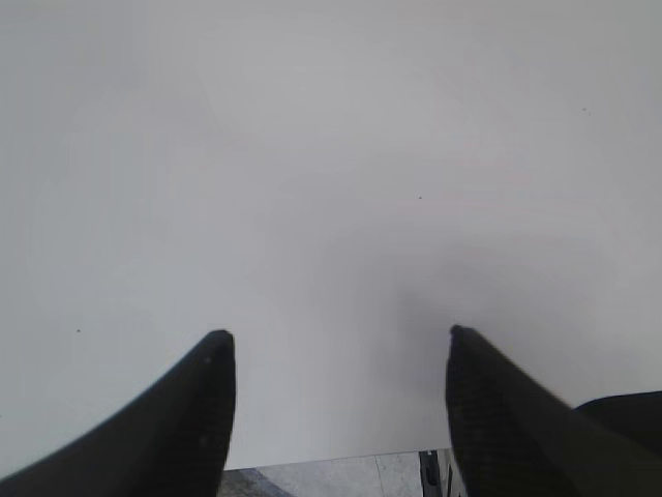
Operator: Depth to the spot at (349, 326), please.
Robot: 0.329 m.
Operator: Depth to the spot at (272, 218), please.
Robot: 0.325 m.
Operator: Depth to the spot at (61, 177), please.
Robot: 0.340 m.
